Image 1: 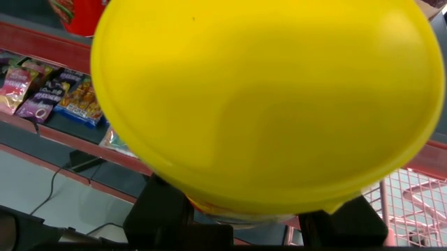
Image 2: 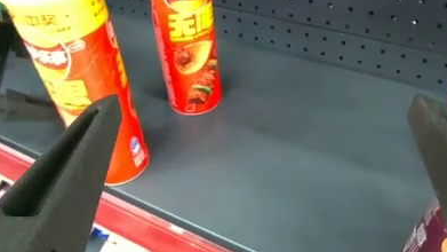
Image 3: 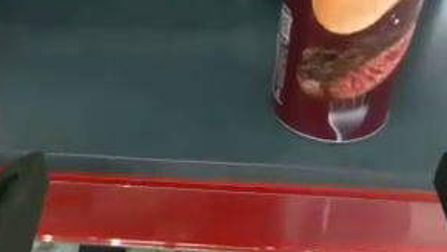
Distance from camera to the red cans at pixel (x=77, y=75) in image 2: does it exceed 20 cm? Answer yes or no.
Yes.

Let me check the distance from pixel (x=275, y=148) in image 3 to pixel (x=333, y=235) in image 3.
5.5 cm.

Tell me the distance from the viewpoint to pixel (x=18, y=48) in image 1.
32.9 cm.

